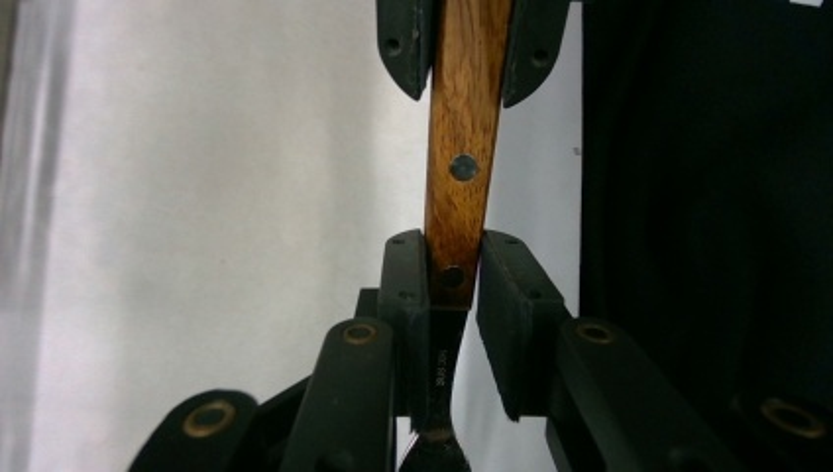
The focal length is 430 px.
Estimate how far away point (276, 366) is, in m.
0.169
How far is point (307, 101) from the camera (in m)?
0.177
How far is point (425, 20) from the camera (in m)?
0.072
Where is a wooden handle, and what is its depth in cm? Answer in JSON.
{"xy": [472, 32], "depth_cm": 7.2}
